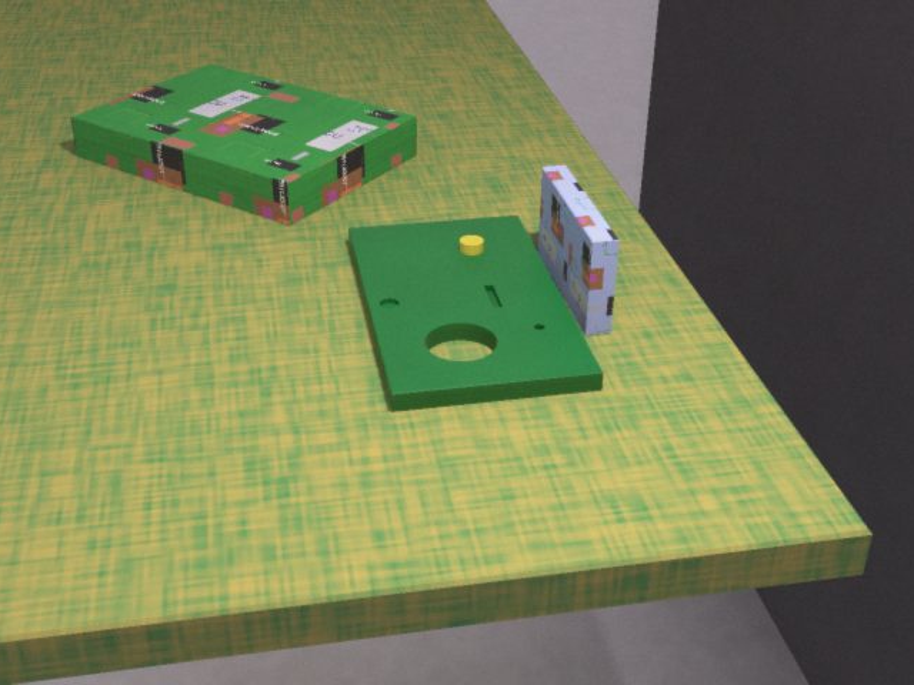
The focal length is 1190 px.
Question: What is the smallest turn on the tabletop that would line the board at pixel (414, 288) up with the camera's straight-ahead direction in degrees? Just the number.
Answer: 11

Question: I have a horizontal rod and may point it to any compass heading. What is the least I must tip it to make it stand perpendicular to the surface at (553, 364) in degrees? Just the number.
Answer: 90

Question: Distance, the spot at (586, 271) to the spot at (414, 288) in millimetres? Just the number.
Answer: 113

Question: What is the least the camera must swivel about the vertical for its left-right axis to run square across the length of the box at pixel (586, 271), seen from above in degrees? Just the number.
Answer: 12

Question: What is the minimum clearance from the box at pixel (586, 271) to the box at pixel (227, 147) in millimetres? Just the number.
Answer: 170

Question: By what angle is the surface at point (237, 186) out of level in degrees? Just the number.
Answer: 90

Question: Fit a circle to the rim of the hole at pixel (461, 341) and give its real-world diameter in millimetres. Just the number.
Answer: 43

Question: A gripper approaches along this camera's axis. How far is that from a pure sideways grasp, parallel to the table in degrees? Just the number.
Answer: 32

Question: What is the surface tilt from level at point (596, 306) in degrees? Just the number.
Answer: 90

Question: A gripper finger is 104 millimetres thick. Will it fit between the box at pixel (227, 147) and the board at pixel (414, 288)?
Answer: Nope

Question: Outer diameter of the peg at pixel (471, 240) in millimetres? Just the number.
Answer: 16

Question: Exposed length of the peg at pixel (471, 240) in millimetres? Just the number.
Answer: 7

